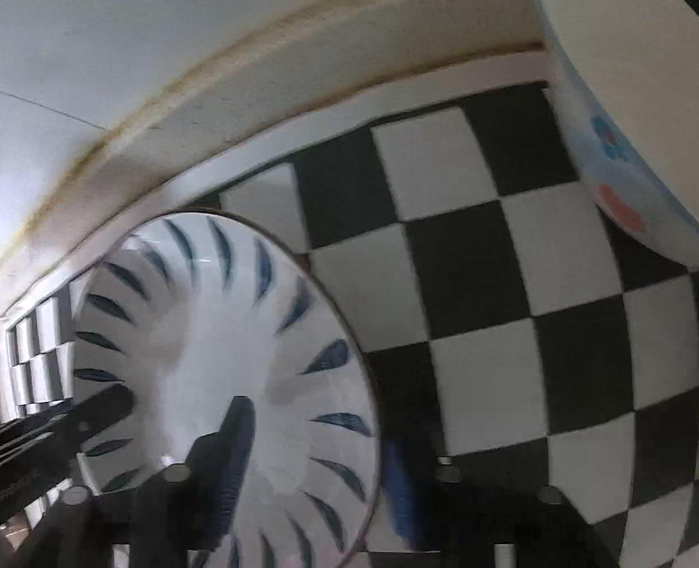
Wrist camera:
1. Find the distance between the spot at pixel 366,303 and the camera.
13.3 centimeters.
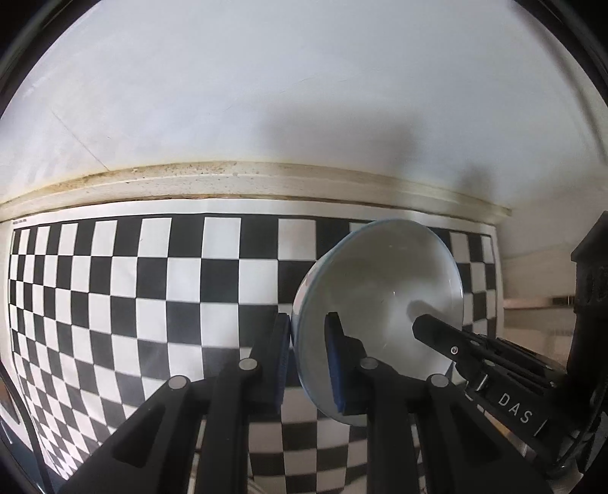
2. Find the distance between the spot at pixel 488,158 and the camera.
17.7 centimeters.
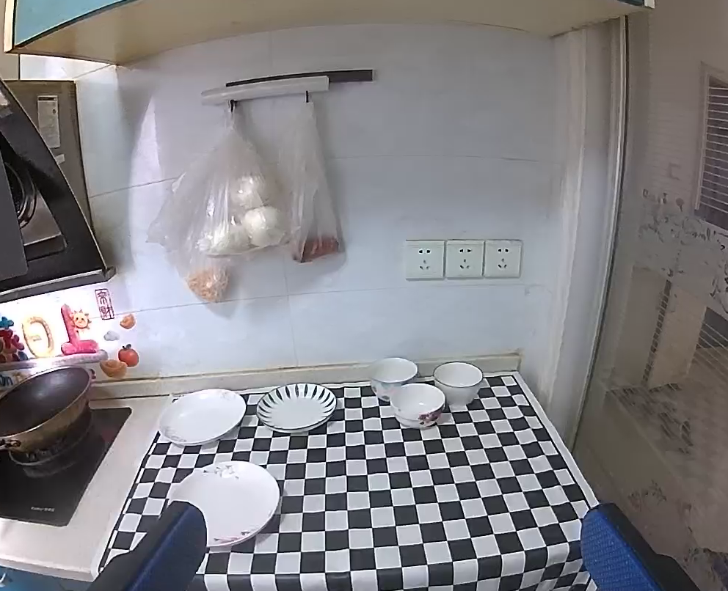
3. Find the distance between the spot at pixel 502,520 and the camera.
67.2 centimeters.
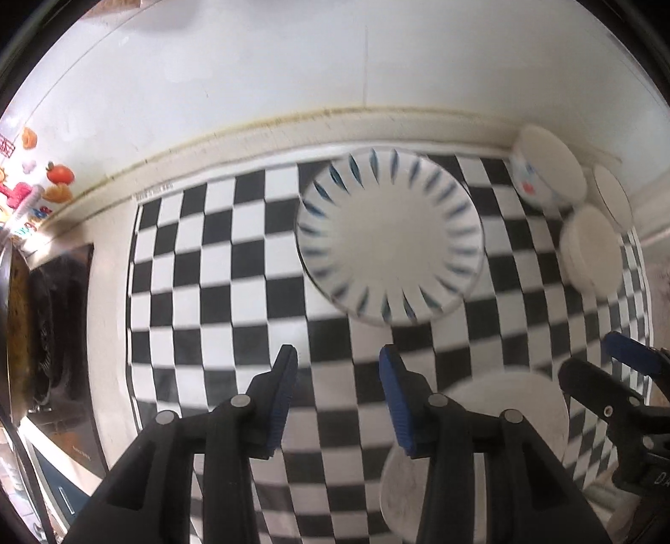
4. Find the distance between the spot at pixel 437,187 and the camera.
26.4 centimeters.
